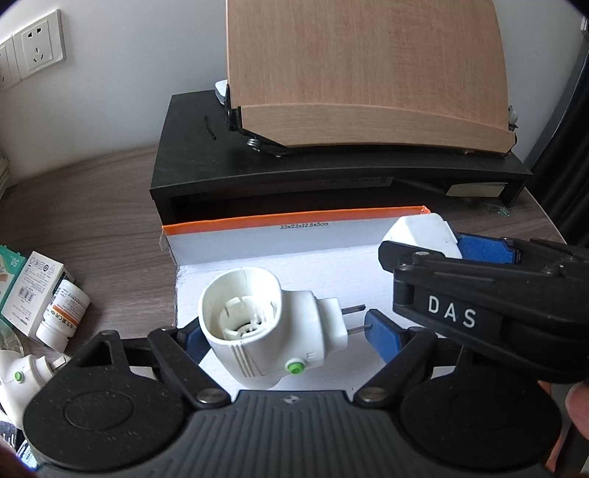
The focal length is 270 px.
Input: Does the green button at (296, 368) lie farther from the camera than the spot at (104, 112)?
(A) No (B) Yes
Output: A
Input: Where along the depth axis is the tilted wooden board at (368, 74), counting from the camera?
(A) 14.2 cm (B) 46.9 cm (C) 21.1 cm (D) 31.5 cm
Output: C
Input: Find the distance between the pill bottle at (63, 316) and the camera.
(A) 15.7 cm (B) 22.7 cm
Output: A
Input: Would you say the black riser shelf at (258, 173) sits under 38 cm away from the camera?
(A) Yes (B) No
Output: A
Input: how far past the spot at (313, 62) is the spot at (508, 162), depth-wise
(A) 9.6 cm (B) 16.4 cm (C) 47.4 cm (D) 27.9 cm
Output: A
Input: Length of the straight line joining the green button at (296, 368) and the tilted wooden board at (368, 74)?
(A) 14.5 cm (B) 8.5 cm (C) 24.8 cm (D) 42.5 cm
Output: C
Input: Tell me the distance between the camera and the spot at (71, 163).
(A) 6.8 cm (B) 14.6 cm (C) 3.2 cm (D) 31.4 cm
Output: D
